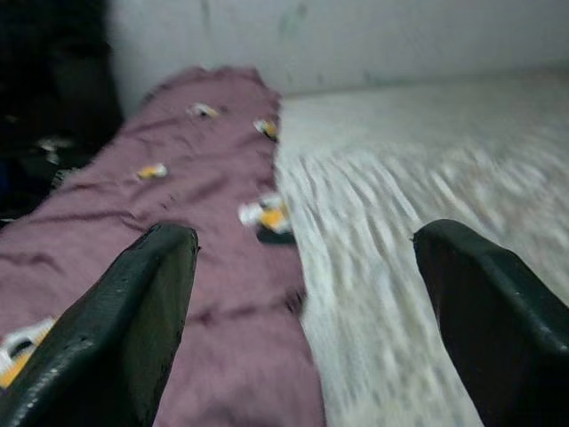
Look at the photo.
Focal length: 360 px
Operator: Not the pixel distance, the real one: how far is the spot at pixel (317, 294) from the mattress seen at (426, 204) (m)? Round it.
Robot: Roughly 0.25 metres.
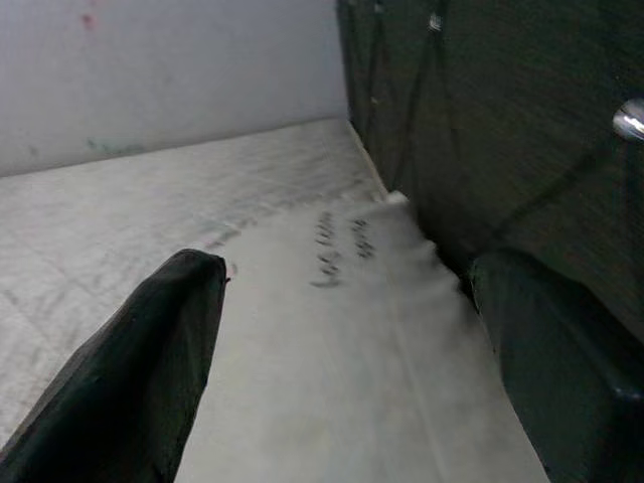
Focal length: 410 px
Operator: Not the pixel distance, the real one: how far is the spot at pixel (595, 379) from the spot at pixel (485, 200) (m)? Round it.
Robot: Roughly 0.36 metres.
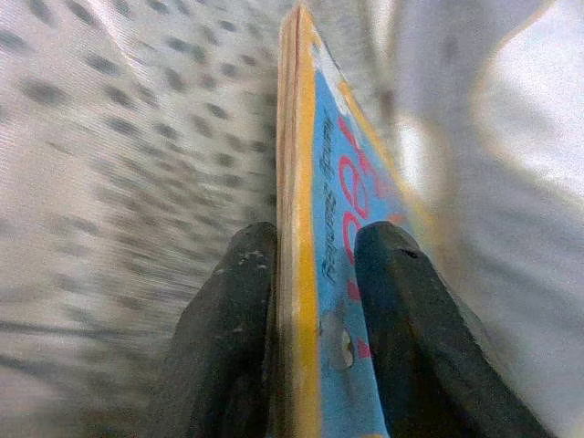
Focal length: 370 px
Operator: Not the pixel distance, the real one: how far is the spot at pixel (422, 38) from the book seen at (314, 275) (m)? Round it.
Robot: Roughly 0.28 metres.
